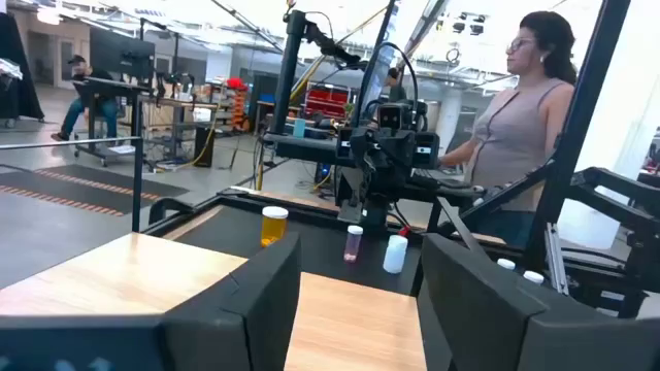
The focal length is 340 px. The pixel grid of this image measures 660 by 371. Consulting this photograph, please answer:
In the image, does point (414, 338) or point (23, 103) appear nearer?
point (414, 338)

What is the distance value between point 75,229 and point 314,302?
2066 mm

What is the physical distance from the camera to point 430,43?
11.981ft

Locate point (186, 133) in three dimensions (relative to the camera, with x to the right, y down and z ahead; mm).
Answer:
(-1658, -623, 3757)

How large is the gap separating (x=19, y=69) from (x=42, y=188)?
206.8 centimetres

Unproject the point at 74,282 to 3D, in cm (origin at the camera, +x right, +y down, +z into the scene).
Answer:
(-30.4, 11.1, 38.9)

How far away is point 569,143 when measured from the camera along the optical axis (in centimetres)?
65.9

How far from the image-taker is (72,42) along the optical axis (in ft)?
12.601

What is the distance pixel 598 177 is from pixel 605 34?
292mm

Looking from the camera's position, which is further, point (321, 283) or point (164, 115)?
point (164, 115)

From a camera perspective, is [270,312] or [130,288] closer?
[270,312]

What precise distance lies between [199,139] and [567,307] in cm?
393.8

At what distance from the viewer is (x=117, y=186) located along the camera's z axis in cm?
254.9

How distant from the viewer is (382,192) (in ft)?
2.496

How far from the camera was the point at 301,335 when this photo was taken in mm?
373

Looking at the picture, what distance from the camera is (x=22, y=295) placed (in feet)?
1.161

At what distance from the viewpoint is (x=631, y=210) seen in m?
0.690

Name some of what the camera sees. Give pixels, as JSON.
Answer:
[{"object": "person", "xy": [516, 134]}]
